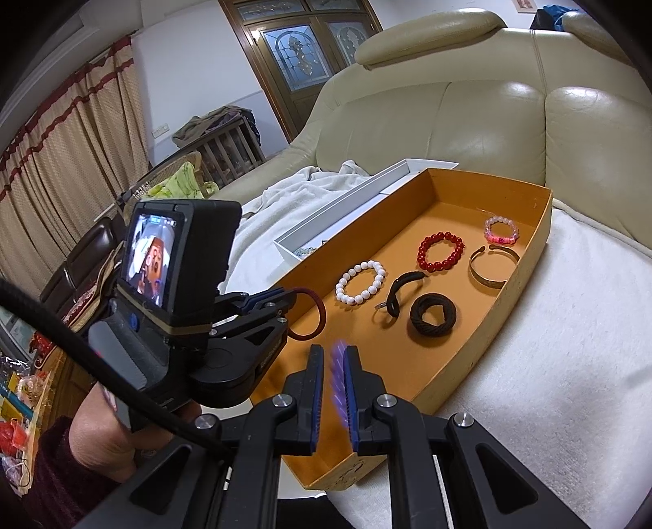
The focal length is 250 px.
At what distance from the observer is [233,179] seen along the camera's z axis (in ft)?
5.860

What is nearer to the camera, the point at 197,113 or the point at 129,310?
the point at 129,310

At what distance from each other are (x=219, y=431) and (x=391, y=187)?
0.495m

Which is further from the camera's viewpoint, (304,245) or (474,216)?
(304,245)

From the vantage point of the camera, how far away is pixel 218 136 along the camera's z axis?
154.8 centimetres

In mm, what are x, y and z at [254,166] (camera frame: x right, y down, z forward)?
(-627, -1001, 1841)

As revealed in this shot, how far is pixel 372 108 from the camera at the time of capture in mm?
573

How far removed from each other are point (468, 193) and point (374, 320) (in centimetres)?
23.3

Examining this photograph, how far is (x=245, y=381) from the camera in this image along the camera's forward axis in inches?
4.49

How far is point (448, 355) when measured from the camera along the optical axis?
0.192 meters

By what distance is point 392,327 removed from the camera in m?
0.238

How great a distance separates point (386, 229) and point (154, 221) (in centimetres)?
28.8

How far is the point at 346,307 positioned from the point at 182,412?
0.212 meters

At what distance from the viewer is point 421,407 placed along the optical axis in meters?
0.141

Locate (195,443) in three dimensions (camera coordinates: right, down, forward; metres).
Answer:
(-0.037, 0.043, 0.052)

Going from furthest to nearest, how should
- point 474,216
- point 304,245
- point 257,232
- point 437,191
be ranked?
point 257,232
point 304,245
point 437,191
point 474,216

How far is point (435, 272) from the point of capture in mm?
263
